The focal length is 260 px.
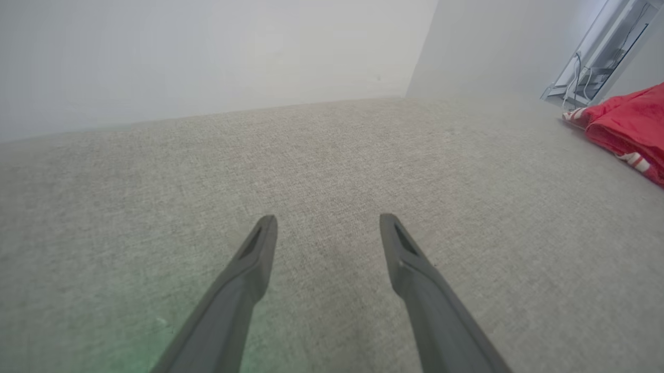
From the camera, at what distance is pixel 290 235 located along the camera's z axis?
0.409 ft

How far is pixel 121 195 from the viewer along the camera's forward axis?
130 millimetres

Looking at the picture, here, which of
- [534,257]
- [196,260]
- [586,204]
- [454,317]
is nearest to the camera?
[454,317]

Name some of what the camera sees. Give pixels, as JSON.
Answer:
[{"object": "garment", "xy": [634, 123]}]

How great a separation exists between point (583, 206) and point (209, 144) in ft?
0.918

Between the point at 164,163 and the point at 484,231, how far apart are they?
0.643 ft

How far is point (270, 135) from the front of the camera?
19.8cm

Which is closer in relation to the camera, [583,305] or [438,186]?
[583,305]

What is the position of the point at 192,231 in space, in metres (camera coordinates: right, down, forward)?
(-0.065, 0.021, 0.119)

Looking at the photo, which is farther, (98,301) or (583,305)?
(583,305)

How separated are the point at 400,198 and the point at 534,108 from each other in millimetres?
382

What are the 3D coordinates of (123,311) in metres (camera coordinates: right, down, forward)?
(-0.076, 0.045, 0.088)

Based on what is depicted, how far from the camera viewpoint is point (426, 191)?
166 millimetres

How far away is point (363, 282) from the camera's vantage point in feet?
0.366

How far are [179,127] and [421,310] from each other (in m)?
0.205

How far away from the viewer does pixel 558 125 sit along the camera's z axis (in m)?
0.335

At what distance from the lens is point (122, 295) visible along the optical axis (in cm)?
9.3

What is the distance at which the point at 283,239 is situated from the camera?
0.123 metres
